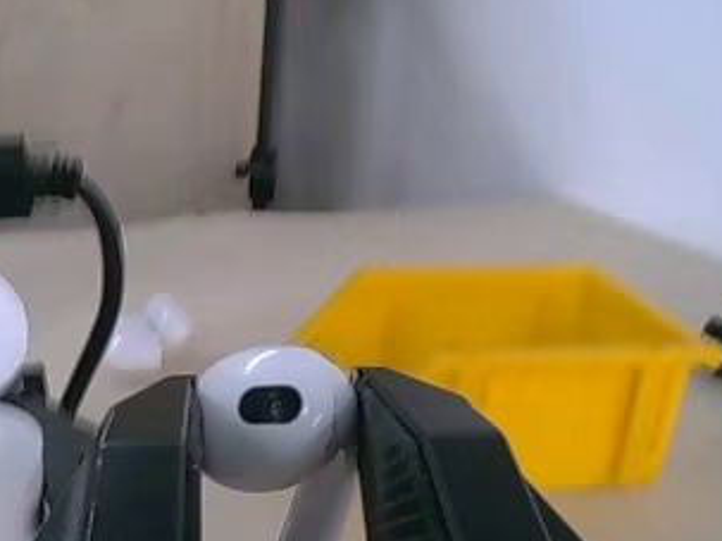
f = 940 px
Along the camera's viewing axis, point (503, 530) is 0.069 m out.
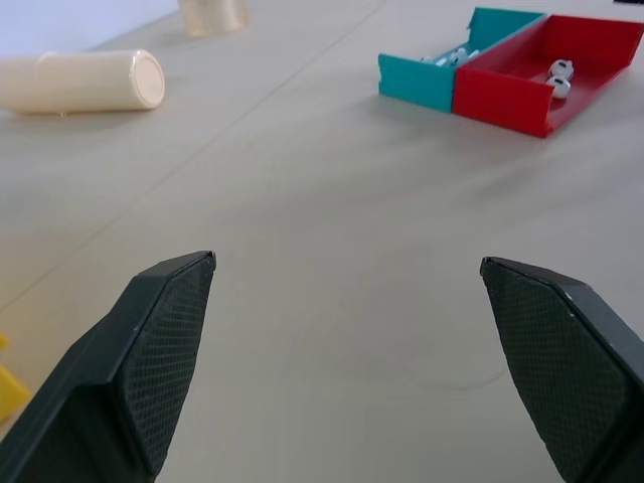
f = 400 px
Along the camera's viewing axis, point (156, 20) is 0.708 m out.
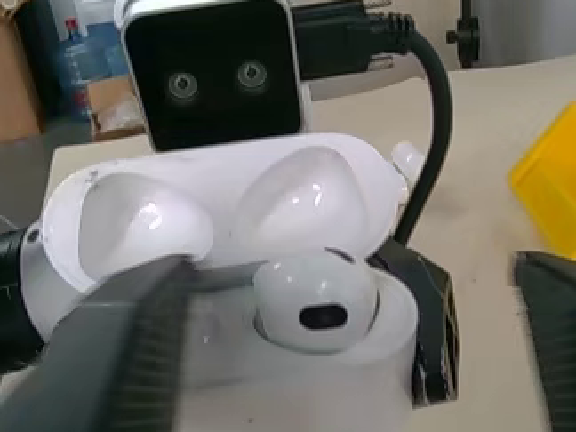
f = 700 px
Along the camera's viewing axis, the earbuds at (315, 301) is 0.110 m out.
